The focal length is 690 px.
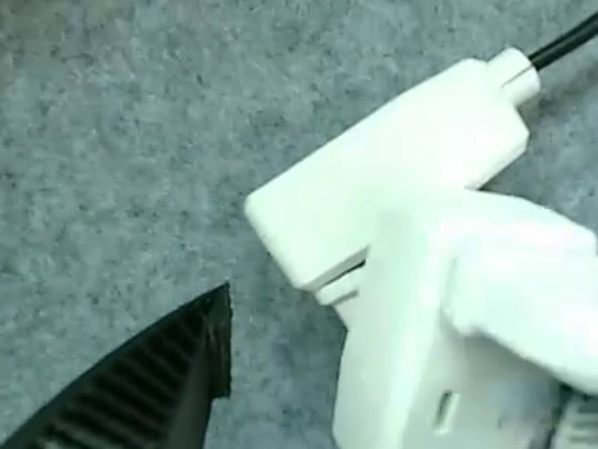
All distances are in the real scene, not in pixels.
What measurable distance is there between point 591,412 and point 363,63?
0.270ft

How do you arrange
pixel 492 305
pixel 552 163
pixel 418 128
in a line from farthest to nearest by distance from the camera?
pixel 552 163, pixel 418 128, pixel 492 305

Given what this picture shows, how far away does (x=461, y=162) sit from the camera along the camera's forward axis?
0.383ft

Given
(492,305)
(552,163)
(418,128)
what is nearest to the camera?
(492,305)

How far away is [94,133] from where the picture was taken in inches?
6.17

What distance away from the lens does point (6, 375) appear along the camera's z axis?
0.522 ft

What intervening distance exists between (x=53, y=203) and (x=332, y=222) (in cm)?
7.3

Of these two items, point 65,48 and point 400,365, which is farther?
point 65,48

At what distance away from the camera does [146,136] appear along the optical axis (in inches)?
6.08

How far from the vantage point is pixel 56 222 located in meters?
0.158

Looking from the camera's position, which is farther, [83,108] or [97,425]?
[83,108]

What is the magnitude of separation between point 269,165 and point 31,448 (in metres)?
0.079

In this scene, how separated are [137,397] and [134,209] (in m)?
0.064

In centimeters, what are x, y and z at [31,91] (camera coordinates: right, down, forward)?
(-6.3, -3.1, 16.0)

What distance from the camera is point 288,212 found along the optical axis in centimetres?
12.1

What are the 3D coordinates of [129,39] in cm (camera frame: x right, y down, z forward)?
(-3.8, -4.2, 15.6)

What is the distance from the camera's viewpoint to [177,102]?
0.503 feet

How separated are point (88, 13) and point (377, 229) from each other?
0.290ft

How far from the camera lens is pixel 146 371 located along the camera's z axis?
0.343ft

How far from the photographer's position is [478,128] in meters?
0.116

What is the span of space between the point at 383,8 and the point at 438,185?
4.8 cm

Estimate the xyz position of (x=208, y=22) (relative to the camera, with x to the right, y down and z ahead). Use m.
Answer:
(-0.020, -0.045, 0.152)
